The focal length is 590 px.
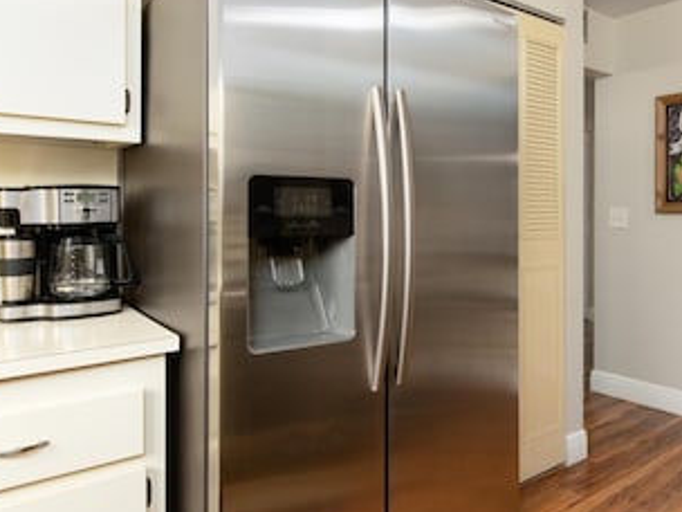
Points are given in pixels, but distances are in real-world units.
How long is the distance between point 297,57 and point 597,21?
2.93 metres

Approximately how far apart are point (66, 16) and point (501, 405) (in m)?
1.60

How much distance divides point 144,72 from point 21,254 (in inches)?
23.6

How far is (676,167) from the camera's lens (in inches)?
127

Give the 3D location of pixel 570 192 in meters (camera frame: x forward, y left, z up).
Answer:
(2.75, -1.14, 0.32)

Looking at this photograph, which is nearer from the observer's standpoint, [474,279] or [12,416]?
[12,416]

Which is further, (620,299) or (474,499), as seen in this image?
(620,299)

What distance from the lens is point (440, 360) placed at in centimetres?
161

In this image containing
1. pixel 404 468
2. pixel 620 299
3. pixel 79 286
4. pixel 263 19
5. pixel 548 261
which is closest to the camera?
pixel 263 19

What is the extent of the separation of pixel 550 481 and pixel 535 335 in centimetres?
68

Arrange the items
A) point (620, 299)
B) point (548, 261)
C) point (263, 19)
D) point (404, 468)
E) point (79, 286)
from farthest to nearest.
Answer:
point (620, 299) → point (548, 261) → point (79, 286) → point (404, 468) → point (263, 19)

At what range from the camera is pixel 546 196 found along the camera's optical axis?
2565mm

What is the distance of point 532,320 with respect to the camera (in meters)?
2.57

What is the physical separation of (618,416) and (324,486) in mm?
2590

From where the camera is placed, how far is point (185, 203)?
4.74 feet

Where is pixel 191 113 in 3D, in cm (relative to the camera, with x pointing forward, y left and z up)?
(141, 33, 33)

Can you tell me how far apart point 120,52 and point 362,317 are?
38.8 inches

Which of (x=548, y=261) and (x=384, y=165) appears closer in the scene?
(x=384, y=165)

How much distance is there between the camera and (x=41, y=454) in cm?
135

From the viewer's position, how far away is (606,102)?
3.62 m

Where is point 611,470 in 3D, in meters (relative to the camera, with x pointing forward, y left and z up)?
(2.68, -1.29, -1.01)

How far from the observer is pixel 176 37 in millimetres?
1504

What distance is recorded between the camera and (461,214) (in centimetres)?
163
